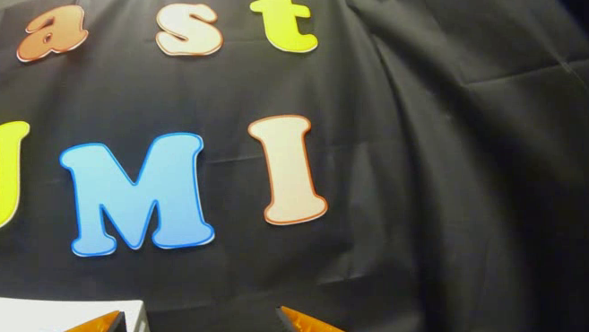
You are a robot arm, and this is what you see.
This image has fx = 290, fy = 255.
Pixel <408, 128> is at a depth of thirty-two inches.
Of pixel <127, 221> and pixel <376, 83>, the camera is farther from pixel <376, 83>.
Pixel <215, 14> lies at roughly thirty inches from the camera.
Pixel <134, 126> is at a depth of twenty-four inches.
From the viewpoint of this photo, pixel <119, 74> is twenty-four inches away.
